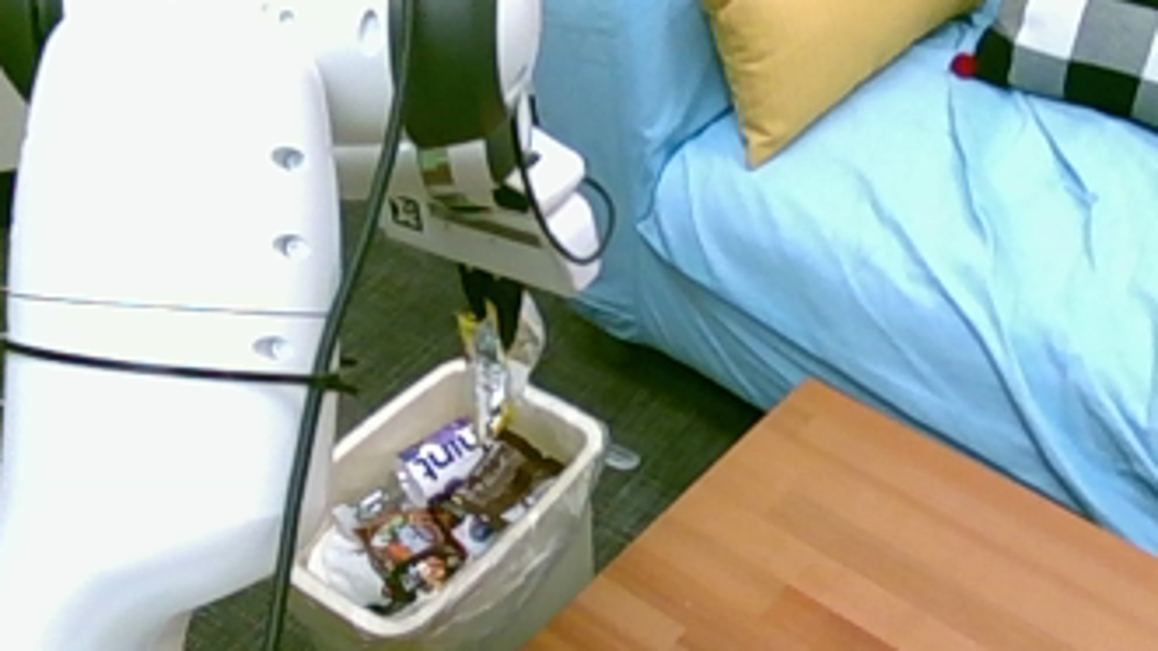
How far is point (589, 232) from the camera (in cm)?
108.4
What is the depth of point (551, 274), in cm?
109.4
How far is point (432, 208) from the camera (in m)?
1.120
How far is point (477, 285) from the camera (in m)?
1.159
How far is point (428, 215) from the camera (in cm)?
112.4
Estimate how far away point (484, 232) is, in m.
1.103
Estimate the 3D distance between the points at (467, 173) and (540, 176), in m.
0.117
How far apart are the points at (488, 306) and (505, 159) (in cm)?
25.1
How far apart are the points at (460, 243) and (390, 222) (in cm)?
7.3
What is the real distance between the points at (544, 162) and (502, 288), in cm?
13.1
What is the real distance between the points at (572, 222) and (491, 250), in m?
0.084
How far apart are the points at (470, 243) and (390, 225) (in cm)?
8.5
